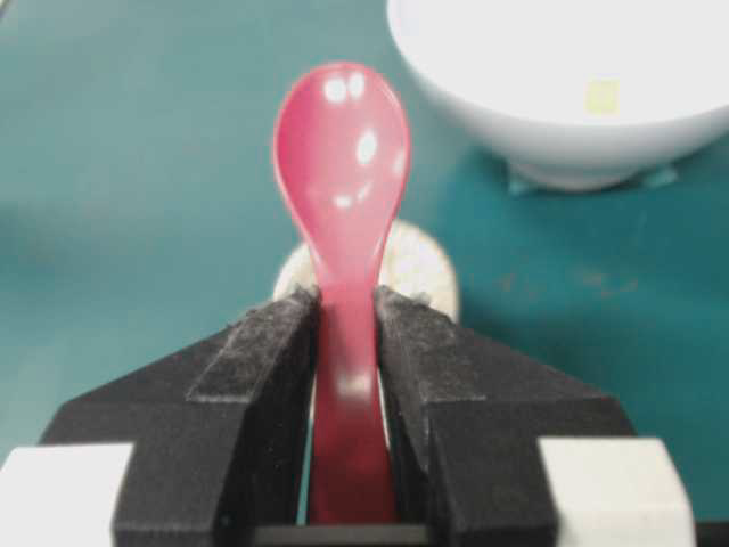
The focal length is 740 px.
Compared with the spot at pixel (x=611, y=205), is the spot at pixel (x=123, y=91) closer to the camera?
no
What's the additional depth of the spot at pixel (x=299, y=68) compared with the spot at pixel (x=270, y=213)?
6.8cm
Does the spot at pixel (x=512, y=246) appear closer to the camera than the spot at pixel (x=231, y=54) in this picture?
yes
